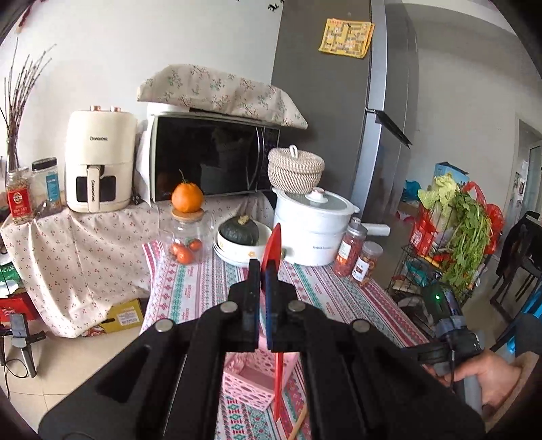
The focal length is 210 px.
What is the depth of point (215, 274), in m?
0.481
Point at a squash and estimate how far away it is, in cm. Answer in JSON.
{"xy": [240, 229], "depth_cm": 51.1}
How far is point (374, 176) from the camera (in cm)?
67.8
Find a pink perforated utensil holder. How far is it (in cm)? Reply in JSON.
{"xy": [251, 385], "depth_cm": 16.5}
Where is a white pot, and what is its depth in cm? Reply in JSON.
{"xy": [313, 220], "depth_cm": 50.2}
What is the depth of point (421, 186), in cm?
217.1
